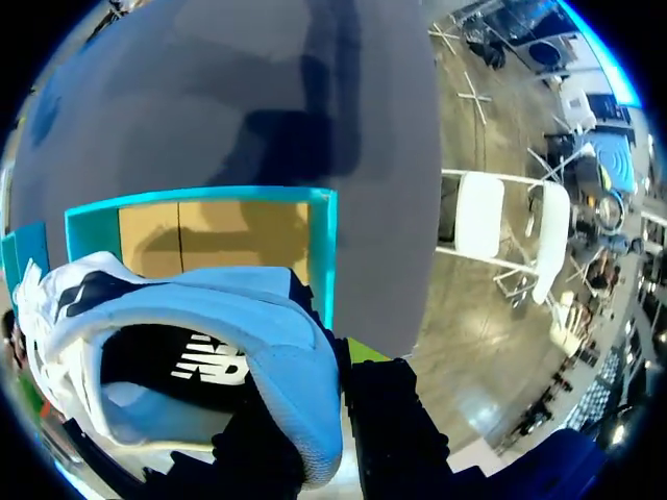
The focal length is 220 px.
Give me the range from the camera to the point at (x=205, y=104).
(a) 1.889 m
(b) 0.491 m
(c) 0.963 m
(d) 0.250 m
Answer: (d)
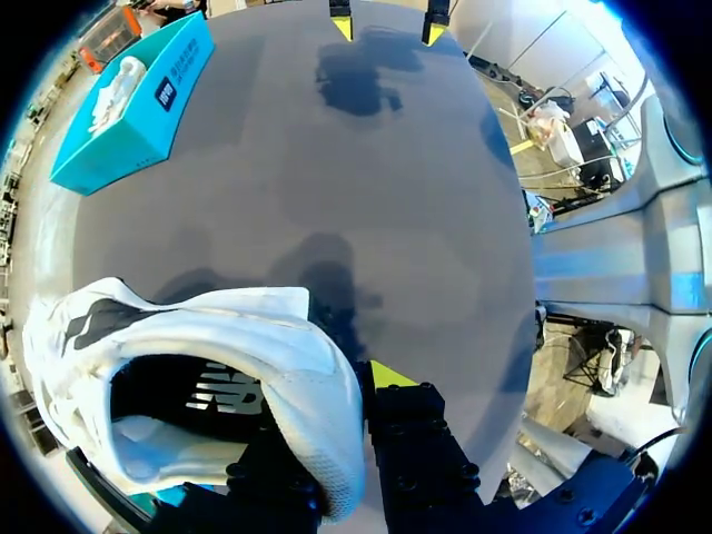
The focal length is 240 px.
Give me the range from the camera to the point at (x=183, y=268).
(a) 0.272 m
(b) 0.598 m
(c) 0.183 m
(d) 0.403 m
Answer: (a)
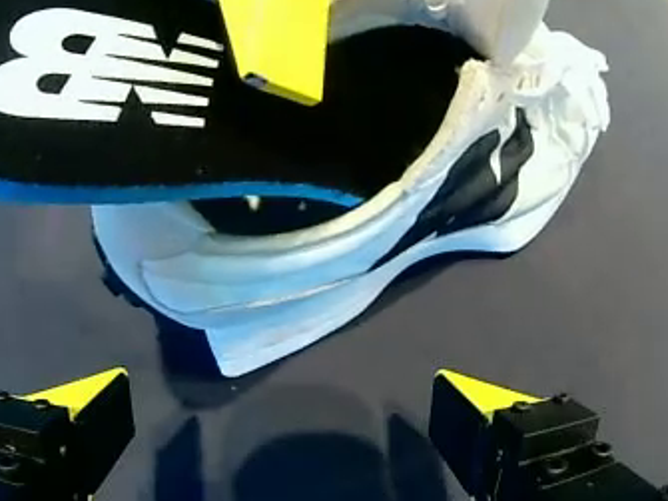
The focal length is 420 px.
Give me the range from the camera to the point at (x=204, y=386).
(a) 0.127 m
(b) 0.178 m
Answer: (b)
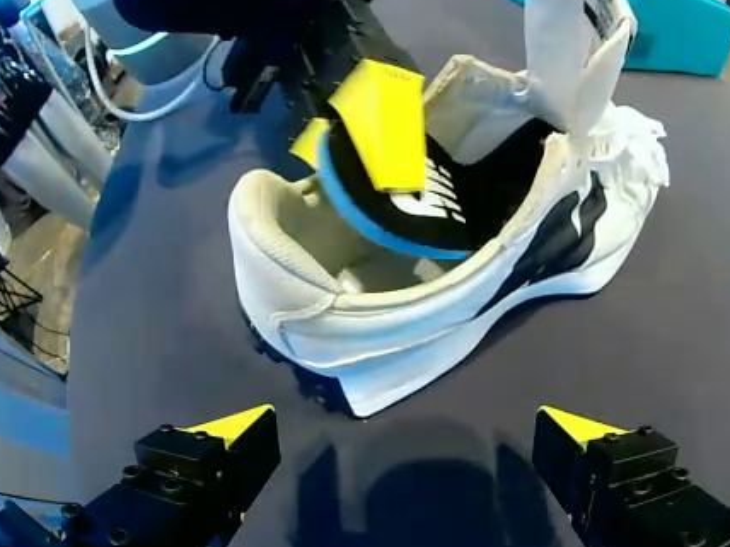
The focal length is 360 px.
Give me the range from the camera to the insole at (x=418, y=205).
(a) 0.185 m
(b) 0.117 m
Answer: (b)
